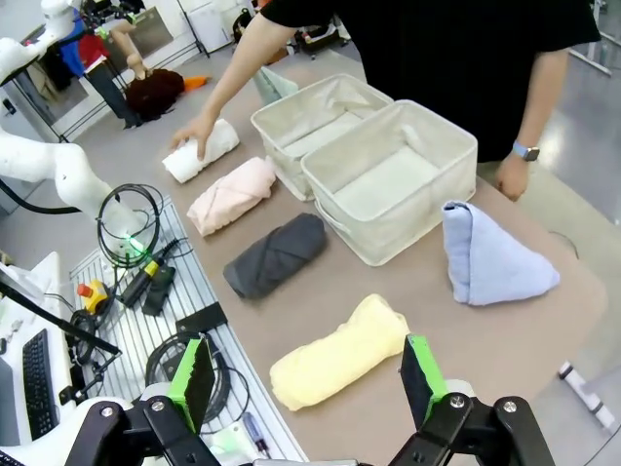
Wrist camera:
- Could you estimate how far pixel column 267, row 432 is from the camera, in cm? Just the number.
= 64.2
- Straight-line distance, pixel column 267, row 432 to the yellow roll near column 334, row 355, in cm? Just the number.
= 29.6
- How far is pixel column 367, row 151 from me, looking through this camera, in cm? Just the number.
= 75.3
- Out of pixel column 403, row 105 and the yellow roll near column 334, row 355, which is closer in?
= yellow roll near column 334, row 355
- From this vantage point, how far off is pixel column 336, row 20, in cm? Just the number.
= 302.7
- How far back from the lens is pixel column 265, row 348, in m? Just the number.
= 0.610
